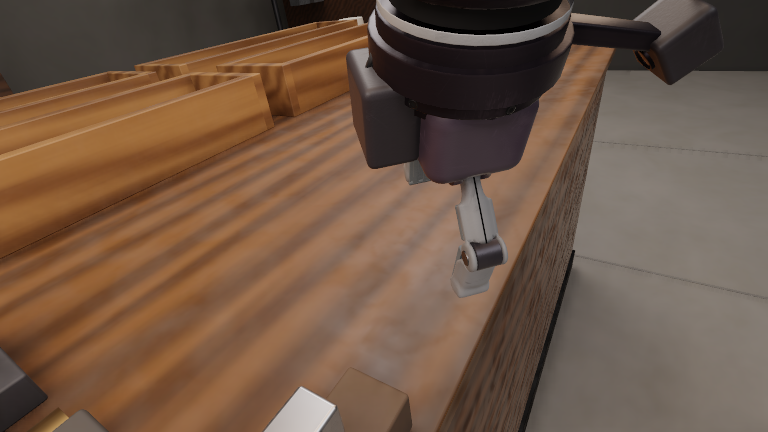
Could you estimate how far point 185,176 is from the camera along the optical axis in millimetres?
513

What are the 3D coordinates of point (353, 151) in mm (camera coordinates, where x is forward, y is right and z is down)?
(520, -42, -89)

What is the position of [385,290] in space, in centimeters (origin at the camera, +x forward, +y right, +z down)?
(28.3, 0.1, 5.6)

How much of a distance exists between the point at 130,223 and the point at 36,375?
19.8 centimetres

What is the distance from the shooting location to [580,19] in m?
0.137

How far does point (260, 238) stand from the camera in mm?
362

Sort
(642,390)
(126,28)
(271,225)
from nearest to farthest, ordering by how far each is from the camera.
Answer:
(271,225), (642,390), (126,28)

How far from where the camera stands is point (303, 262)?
0.323m

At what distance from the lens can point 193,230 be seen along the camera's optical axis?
1.277 feet

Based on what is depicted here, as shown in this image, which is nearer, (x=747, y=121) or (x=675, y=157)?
(x=675, y=157)

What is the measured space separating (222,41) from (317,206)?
3395 millimetres

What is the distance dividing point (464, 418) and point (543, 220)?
1.008ft

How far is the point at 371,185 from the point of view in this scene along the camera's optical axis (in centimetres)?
42.8

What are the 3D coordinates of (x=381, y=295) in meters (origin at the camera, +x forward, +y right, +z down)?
(0.279, -0.002, 0.059)

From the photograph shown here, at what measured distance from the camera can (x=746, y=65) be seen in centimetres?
317.4

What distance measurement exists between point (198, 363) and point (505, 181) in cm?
32.2

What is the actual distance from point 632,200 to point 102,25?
10.784ft

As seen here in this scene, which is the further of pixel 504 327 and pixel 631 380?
pixel 631 380

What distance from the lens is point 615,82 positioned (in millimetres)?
3341

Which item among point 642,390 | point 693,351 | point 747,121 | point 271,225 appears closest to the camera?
point 271,225

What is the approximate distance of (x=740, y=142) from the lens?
214.1 cm

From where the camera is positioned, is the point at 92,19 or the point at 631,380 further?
the point at 92,19

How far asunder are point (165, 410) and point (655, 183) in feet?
7.349
